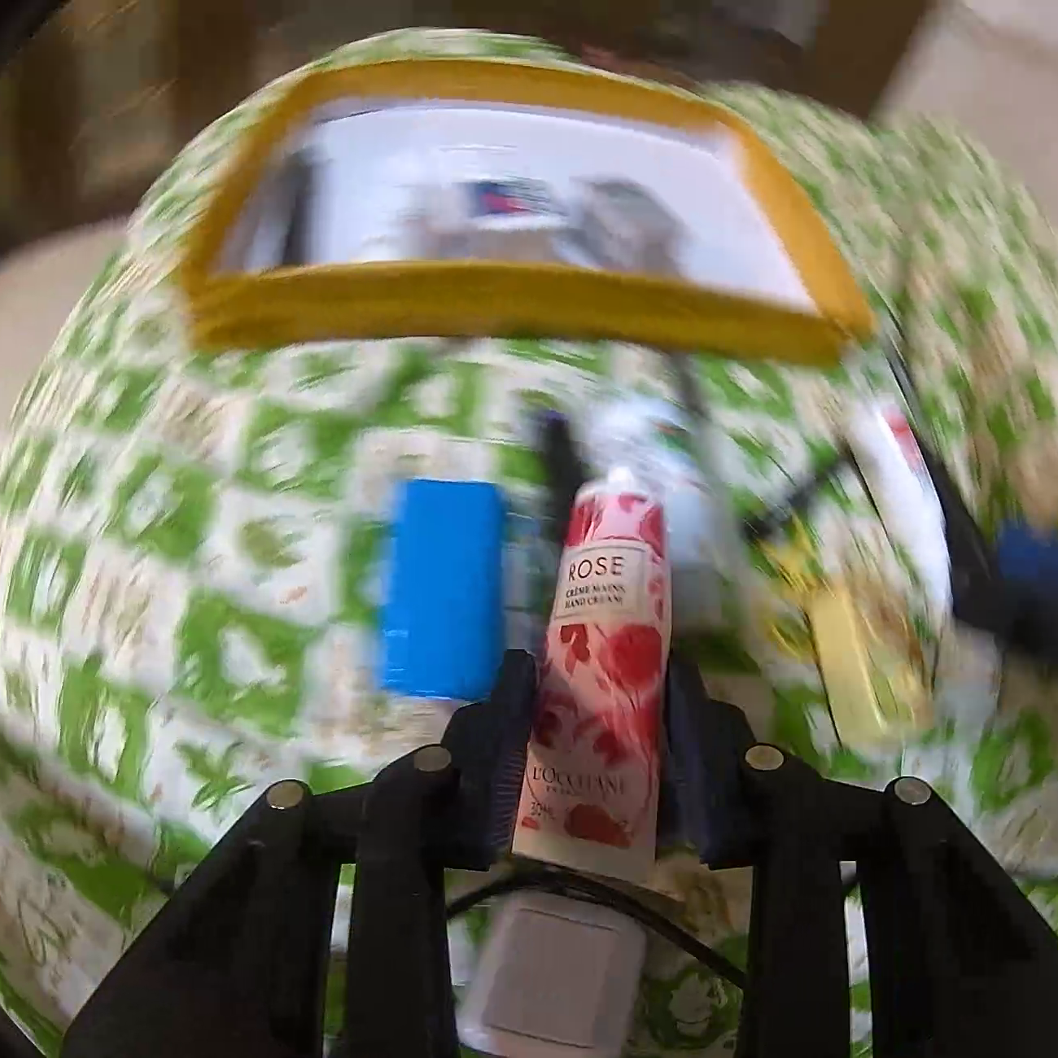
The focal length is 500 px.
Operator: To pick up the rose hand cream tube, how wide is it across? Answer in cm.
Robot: The rose hand cream tube: about 2.9 centimeters.
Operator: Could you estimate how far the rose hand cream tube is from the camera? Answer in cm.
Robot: 9.5 centimeters.
